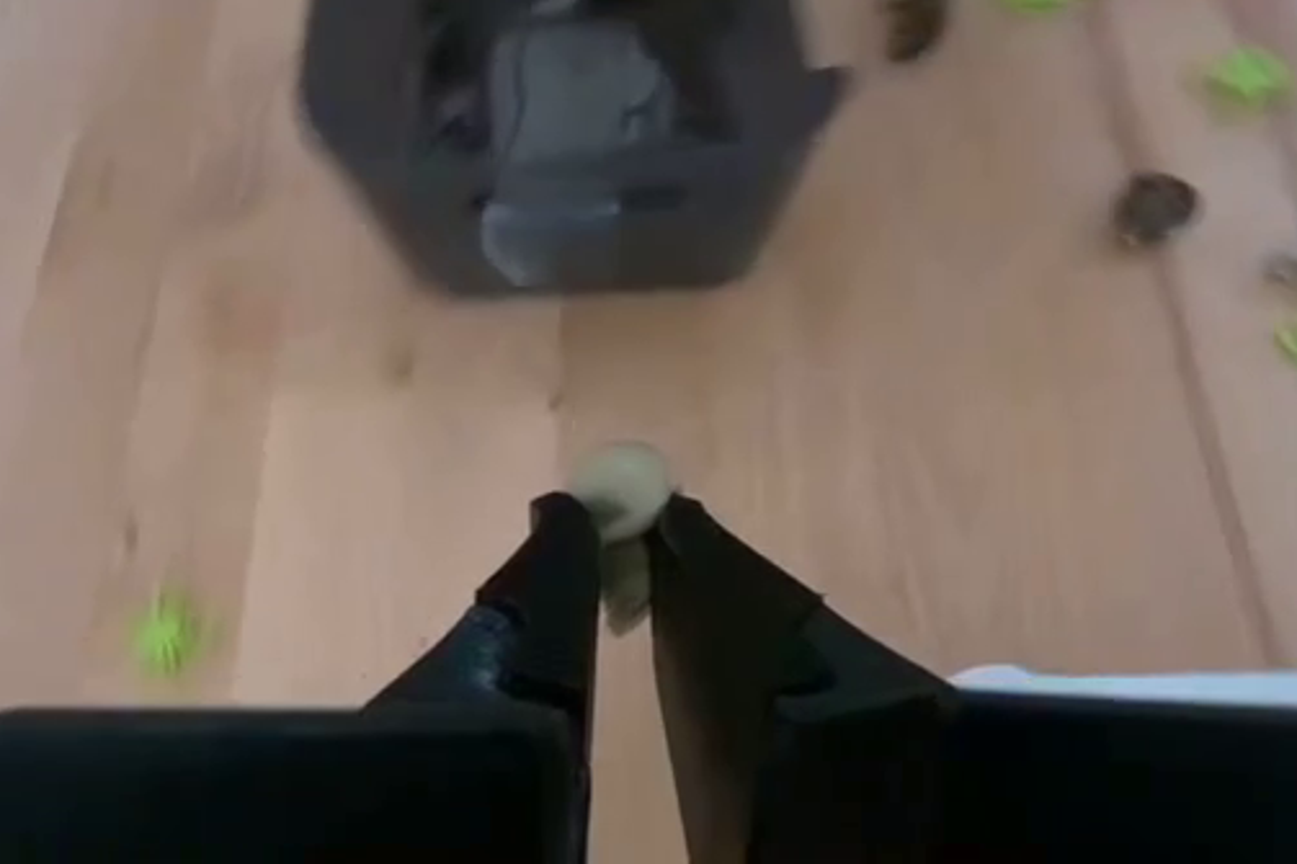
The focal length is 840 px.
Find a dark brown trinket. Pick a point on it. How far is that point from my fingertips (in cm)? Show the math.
Where the fingertips would meet: at (615, 555), depth ≈ 11.0 cm
Dark brown trinket: at (1159, 205), depth ≈ 25.5 cm
Ahead = object depth - fingertip depth = 25.5 - 11.0 = 14.5 cm
Right of the fingertips ≈ 18.2 cm
Down from the fingertips ≈ -8.2 cm
Total distance = sqrt(ahead^2 + right^2 + down^2) = sqrt(14.5^2 + 18.2^2 + (-8.2)^2) = 24.7 cm
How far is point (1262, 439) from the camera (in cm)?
24.0
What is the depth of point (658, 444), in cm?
25.6
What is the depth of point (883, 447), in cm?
24.9
